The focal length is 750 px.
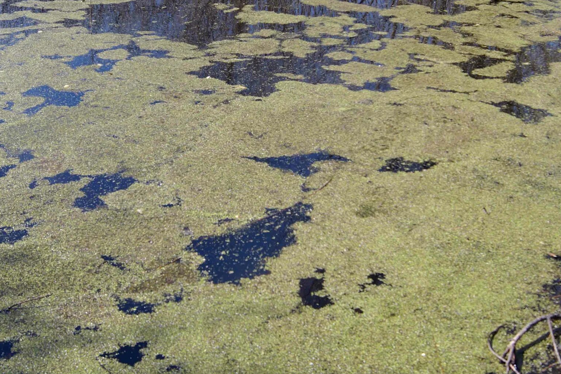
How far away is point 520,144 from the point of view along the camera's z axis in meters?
2.69

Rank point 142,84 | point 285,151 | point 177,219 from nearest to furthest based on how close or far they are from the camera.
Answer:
1. point 177,219
2. point 285,151
3. point 142,84

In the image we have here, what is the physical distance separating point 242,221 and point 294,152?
0.46 meters

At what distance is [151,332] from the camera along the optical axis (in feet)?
5.80

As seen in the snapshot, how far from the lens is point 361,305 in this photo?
6.16 ft

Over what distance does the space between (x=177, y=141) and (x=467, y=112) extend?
3.68 ft

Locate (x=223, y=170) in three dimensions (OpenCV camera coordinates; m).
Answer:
(-0.19, -0.06, 2.45)

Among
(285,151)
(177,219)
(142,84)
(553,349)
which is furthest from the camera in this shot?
(142,84)

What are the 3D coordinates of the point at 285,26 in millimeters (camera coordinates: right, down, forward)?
(23, -827, 3827)

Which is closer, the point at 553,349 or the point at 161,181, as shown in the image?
the point at 553,349

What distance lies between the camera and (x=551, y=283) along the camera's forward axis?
1994 mm

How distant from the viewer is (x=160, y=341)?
68.6 inches

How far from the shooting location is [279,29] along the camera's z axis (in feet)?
12.4

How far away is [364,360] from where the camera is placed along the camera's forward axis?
1.70m

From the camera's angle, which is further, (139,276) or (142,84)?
(142,84)

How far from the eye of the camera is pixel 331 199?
2.31 m

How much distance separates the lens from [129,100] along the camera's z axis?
2935 millimetres

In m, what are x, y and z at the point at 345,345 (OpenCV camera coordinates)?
(0.15, 0.35, 1.75)

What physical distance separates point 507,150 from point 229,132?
0.97 m

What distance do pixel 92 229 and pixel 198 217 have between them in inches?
11.9

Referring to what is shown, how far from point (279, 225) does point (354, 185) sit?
1.10ft

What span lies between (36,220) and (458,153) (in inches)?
55.3

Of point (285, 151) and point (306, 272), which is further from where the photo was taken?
point (285, 151)
